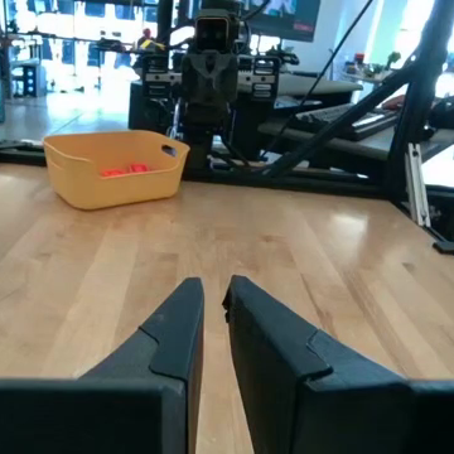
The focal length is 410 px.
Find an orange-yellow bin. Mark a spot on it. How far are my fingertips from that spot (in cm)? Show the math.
Where the fingertips would meet: pixel (216, 302), depth ≈ 11.0 cm
Orange-yellow bin: pixel (95, 188), depth ≈ 55.6 cm
Ahead = object depth - fingertip depth = 55.6 - 11.0 = 44.6 cm
Right of the fingertips ≈ -12.4 cm
Down from the fingertips ≈ -7.7 cm
Distance = √(ahead² + right² + down²) = √(44.6² + (-12.4)² + (-7.7)²) = 46.9 cm
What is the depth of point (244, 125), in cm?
95.8
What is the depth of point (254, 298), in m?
0.090
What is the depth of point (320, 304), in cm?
41.1
